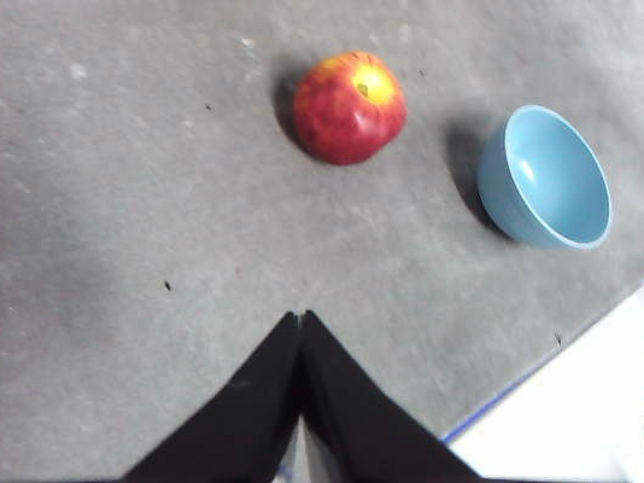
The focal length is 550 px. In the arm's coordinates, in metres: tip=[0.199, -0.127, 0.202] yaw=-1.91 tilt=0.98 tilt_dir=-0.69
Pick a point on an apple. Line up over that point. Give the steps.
Apple: pixel (349, 106)
Going straight down, the gripper lands at: (130, 431)
Offset right in the image ≈ 0.097 m
Offset up in the image ≈ 0.193 m
Image right, in the arm's axes = (cos(yaw), sin(yaw)) = (cos(-1.91), sin(-1.91)) = (-0.333, -0.943)
Image up, in the arm's axes = (-sin(yaw), cos(yaw)) = (0.943, -0.333)
Move = offset right × image right + offset up × image up = 0.097 × (-0.333, -0.943) + 0.193 × (0.943, -0.333) = (0.150, -0.156) m
New position = tip + move = (0.199, -0.127) + (0.150, -0.156) = (0.349, -0.283) m
Distance to move = √(0.150² + (-0.156)²) = 0.216 m
Lined up before the move (within 0.02 m)? 0.216 ≥ 0.02, so no
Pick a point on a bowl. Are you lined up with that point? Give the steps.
Bowl: pixel (545, 178)
Going straight down, the gripper lands at: (130, 431)
Offset right in the image ≈ 0.329 m
Offset up in the image ≈ 0.227 m
Image right, in the arm's axes = (cos(yaw), sin(yaw)) = (cos(-1.91), sin(-1.91)) = (-0.333, -0.943)
Image up, in the arm's axes = (-sin(yaw), cos(yaw)) = (0.943, -0.333)
Move = offset right × image right + offset up × image up = 0.329 × (-0.333, -0.943) + 0.227 × (0.943, -0.333) = (0.105, -0.386) m
New position = tip + move = (0.199, -0.127) + (0.105, -0.386) = (0.304, -0.513) m
Distance to move = √(0.105² + (-0.386)²) = 0.400 m
Lined up (within 0.02 m)? 0.400 ≥ 0.02, so no
